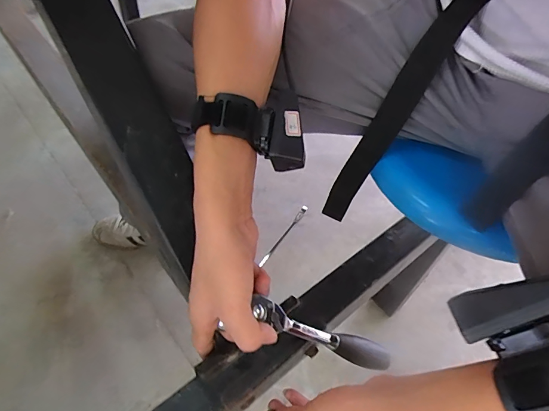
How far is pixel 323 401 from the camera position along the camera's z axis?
0.284 meters

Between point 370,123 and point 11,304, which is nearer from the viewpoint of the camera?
point 370,123

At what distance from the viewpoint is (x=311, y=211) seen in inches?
36.34

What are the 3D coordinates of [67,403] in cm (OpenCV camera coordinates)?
(-35.5, 34.0, 62.4)

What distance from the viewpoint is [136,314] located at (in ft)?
2.391

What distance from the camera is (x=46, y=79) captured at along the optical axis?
2.020 feet

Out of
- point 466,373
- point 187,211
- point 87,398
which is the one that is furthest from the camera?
point 87,398

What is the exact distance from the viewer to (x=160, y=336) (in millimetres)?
705

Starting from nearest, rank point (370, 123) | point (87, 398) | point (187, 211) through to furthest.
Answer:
point (187, 211), point (370, 123), point (87, 398)

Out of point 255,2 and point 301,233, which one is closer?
point 255,2

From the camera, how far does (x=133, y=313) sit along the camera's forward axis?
0.732m

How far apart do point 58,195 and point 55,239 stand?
0.432 ft

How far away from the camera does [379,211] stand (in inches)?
35.46

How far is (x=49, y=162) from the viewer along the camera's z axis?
3.215 ft

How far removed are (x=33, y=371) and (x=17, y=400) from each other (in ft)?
0.156

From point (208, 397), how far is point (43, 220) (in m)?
0.738

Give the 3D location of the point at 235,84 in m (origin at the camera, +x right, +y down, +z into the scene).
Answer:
(-0.034, -0.105, 0.317)

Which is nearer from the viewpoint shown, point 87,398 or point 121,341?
point 87,398

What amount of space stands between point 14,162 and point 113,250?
1.637 ft

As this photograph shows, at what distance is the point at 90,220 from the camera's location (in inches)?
34.66

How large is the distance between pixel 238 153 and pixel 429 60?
21.7 centimetres

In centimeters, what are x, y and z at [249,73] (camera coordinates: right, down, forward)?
(-2.2, -11.6, 32.3)

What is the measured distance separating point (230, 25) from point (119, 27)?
0.122 metres
